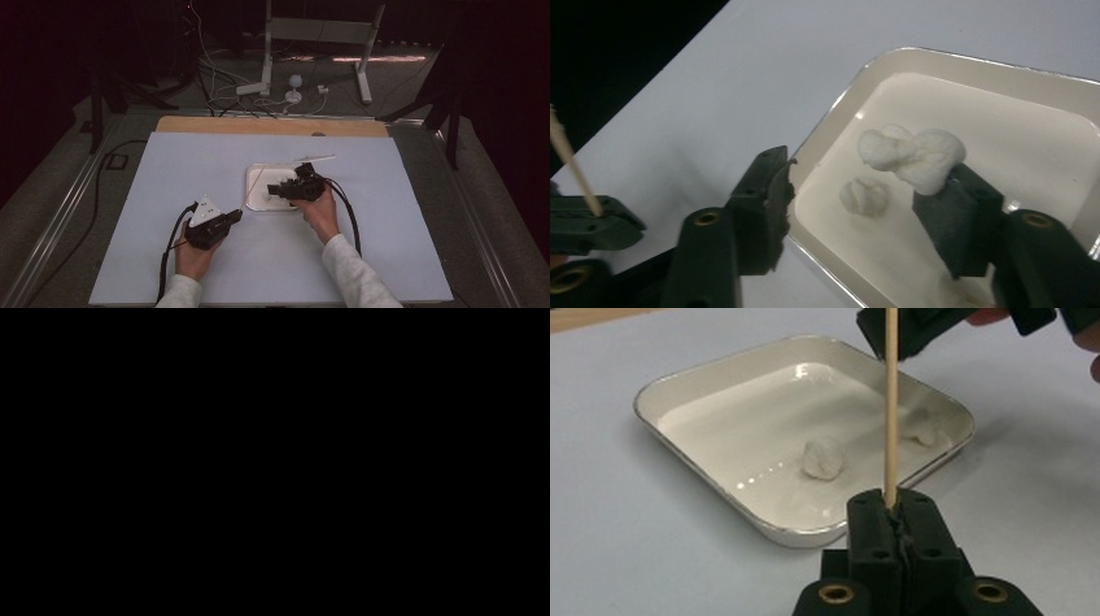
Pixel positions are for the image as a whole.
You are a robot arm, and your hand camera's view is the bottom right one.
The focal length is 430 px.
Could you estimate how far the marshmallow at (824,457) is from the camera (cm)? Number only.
23
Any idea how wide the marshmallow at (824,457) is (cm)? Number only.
2
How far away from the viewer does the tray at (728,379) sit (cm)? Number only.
27
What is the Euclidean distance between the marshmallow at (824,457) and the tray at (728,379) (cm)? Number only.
10
